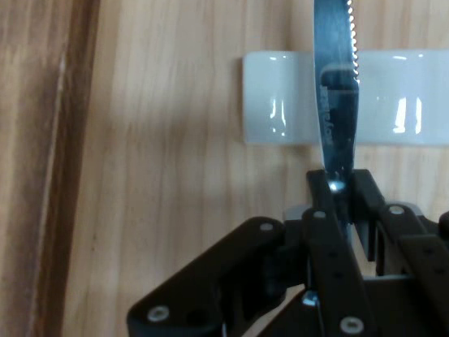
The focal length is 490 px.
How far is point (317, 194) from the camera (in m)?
0.17
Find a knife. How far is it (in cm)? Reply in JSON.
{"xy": [334, 34], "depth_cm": 17.9}
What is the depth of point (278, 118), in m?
0.22
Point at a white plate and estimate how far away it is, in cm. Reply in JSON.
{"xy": [416, 92], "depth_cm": 21.5}
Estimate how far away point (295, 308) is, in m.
0.11
